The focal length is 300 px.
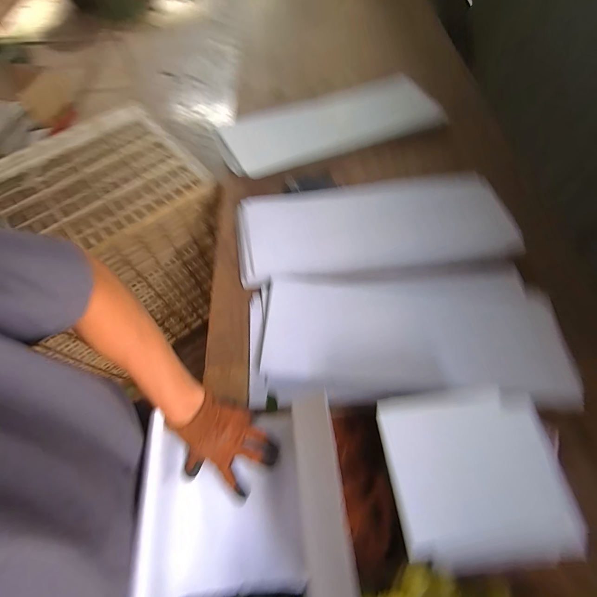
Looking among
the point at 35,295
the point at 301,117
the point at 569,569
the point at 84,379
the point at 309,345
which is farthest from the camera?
the point at 301,117

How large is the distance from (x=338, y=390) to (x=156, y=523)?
34.0 centimetres

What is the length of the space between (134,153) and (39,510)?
1.051m

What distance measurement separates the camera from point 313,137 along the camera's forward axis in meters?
0.920

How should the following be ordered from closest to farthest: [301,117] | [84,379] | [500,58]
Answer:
1. [84,379]
2. [301,117]
3. [500,58]

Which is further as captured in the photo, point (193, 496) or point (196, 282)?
point (196, 282)

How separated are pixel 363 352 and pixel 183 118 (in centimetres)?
255.8

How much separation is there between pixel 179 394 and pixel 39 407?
0.162m

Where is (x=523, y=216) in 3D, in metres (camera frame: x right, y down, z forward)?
(0.702, -0.256, 0.932)

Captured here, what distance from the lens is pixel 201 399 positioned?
15.81 inches

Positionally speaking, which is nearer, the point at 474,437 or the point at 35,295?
the point at 35,295

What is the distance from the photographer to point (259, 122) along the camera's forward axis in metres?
0.921

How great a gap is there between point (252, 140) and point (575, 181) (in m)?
0.949

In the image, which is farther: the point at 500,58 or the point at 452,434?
the point at 500,58

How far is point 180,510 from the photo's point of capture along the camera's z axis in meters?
0.430

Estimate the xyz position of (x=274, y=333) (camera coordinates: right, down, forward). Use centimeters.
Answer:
(-4.9, 7.1, 61.5)

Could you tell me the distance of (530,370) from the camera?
1.972 feet

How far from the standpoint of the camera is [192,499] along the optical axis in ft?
1.443

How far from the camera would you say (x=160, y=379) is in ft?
1.231

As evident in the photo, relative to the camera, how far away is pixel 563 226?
0.831 m

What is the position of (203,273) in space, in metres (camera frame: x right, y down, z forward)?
(-0.389, -0.103, 1.216)

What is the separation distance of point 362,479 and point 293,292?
0.365 m

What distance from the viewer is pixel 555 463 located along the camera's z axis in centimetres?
37.4
